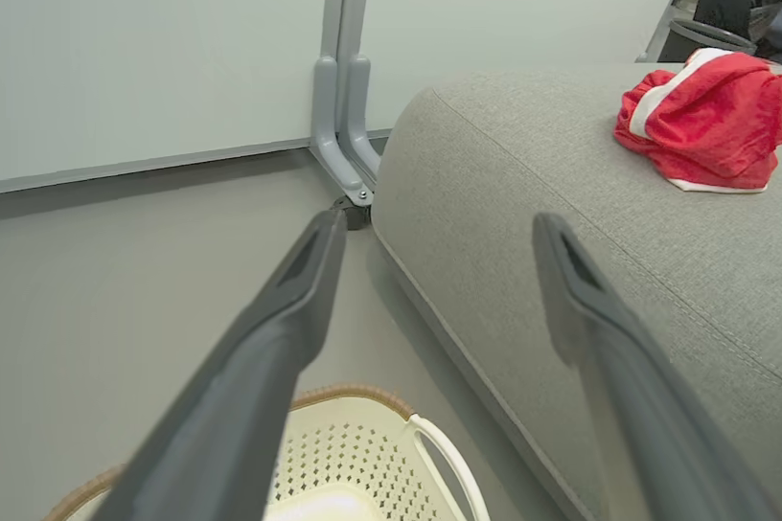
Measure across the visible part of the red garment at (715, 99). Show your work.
Real size ≈ 13.8 cm
Opposite edges: (672, 182), (741, 53)
Apparent size = sqrt((741 - 672)^2 + (182 - 53)^2) = 146 px
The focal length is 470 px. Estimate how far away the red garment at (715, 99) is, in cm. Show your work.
Depth = focal length * real size / apparent size = 470 * 13.8 / 146 = 44.4 cm
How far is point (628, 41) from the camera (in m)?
1.287
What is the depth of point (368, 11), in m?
0.802
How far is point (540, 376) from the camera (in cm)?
42.2
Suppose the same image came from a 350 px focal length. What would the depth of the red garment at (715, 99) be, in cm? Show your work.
Depth = focal length * real size / apparent size = 350 * 13.8 / 146 = 33.1 cm
